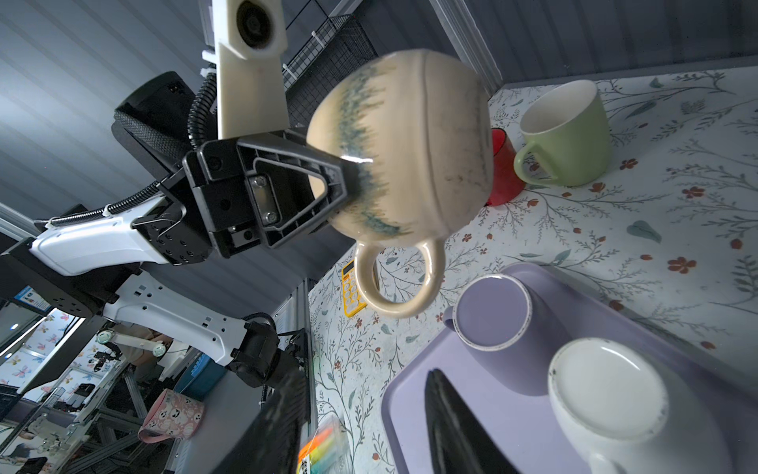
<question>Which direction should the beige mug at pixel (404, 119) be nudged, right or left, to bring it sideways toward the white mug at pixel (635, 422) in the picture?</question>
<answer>right</answer>
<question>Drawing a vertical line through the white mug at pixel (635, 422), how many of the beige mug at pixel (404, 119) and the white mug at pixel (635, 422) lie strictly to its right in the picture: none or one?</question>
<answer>none</answer>
